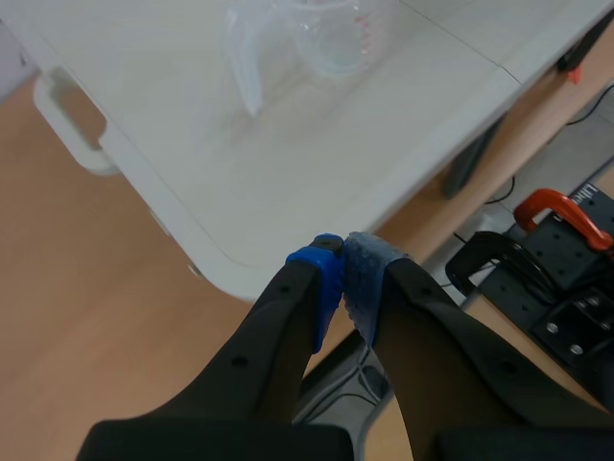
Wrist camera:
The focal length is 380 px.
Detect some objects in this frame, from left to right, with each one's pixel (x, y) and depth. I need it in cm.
- clear plastic measuring cup: [332, 37], 29.6 cm
- orange clamp: [598, 239], 43.1 cm

